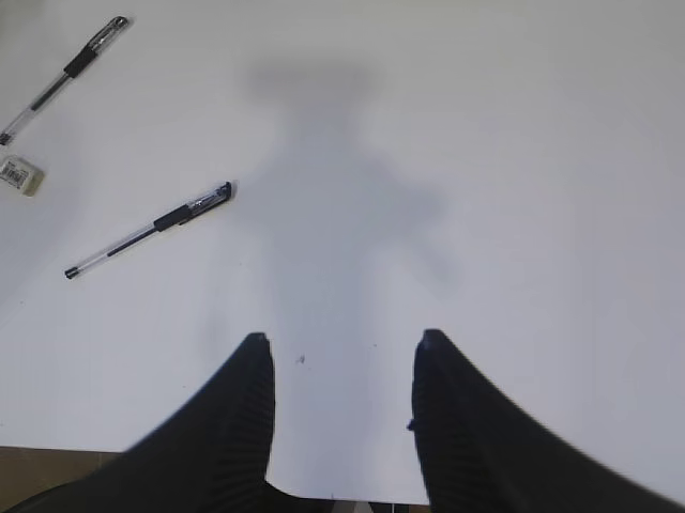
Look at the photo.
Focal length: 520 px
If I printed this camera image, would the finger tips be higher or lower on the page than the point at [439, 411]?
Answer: higher
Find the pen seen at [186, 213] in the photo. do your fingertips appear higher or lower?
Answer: lower
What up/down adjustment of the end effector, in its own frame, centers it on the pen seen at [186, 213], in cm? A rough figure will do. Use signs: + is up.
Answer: -8
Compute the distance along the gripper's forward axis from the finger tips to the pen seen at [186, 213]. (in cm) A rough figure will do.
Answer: 29
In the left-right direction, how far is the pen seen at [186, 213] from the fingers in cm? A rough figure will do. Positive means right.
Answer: -12
